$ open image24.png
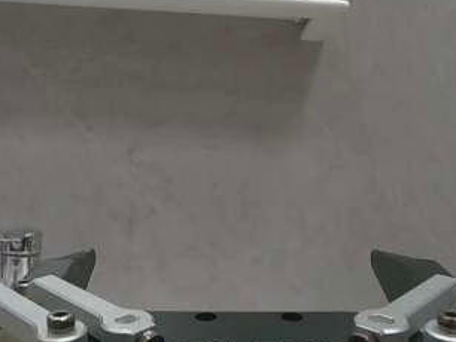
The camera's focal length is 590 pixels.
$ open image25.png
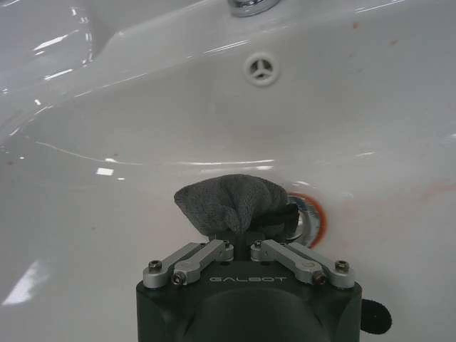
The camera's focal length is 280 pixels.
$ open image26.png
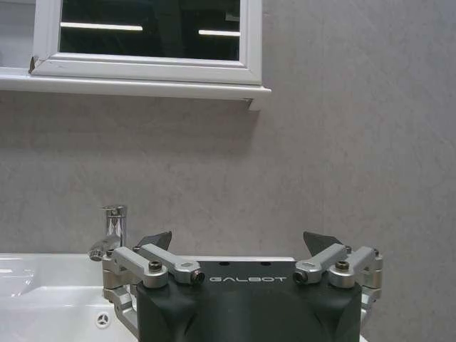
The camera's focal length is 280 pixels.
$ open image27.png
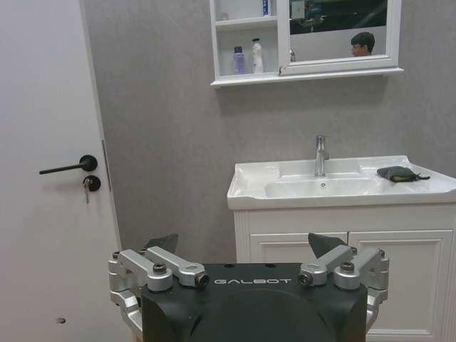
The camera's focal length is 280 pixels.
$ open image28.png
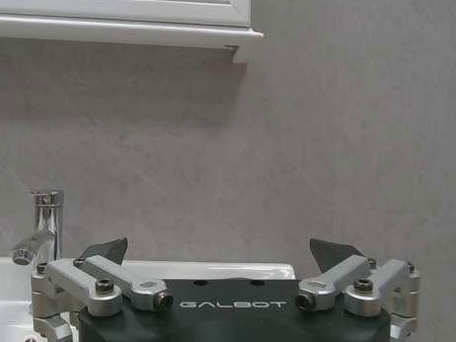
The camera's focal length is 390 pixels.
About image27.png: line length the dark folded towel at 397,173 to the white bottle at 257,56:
754 millimetres.
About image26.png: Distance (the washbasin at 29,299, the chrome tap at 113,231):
213 millimetres.
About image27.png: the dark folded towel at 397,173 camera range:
1122 millimetres.
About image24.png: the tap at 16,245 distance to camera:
579 millimetres.
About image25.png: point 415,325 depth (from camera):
189 millimetres.
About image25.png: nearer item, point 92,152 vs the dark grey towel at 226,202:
The dark grey towel at 226,202.
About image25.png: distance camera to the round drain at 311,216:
243 millimetres.
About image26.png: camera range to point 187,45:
611 millimetres.
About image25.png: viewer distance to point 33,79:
328 millimetres.
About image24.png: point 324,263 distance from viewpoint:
687 millimetres.
